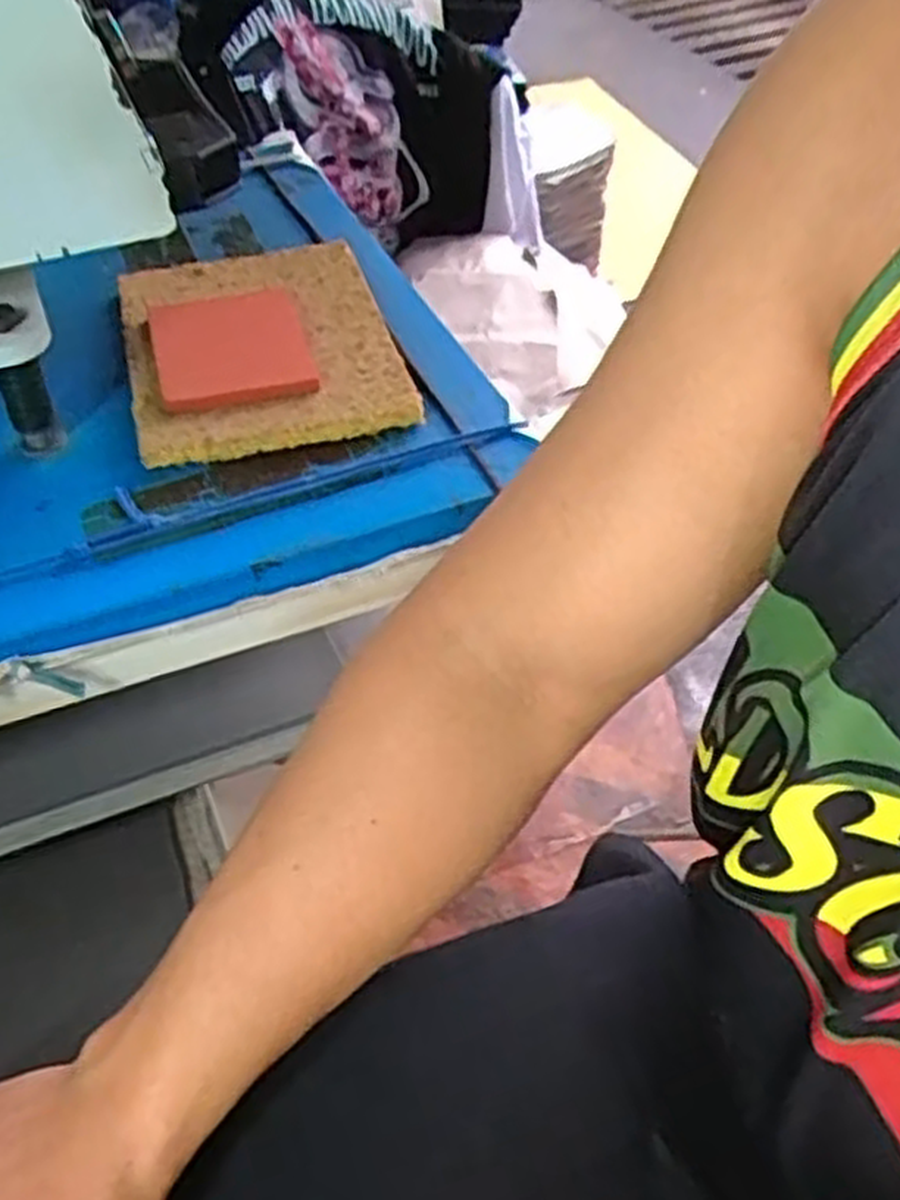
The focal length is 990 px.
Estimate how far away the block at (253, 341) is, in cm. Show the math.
Edges: (132, 417), (411, 373)
True size: about 15.1 cm
Size in pixels = sqrt((411 - 132)^2 + (417 - 373)^2) = 282 px
Distance = focal length * true size / size in pixels = 990 * 15.1 / 282 = 53.0 cm
